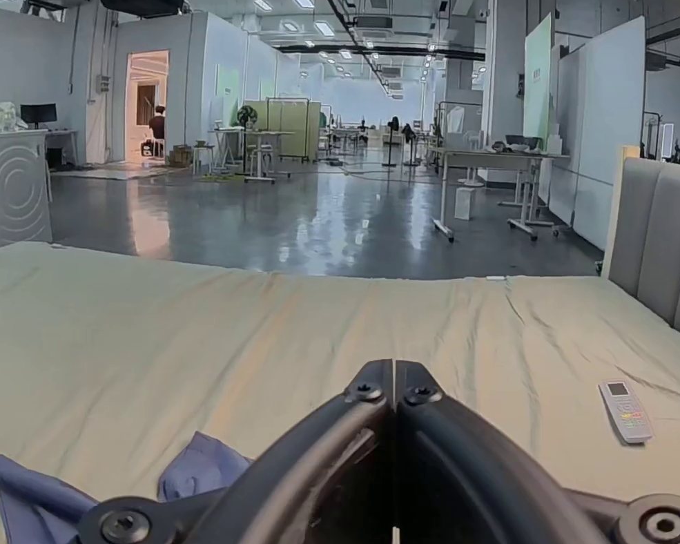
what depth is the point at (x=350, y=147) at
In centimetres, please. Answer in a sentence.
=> In this image, the depth of the point at (x=350, y=147) is roughly 681 centimetres.
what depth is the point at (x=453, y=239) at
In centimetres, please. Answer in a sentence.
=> In this image, the depth of the point at (x=453, y=239) is roughly 307 centimetres.
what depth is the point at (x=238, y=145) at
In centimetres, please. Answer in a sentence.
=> In this image, the depth of the point at (x=238, y=145) is roughly 641 centimetres.
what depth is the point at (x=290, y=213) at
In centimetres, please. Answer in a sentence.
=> In this image, the depth of the point at (x=290, y=213) is roughly 389 centimetres.
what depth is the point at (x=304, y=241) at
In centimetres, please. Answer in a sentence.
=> In this image, the depth of the point at (x=304, y=241) is roughly 305 centimetres.
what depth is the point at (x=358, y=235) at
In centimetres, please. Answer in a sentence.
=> In this image, the depth of the point at (x=358, y=235) is roughly 320 centimetres.
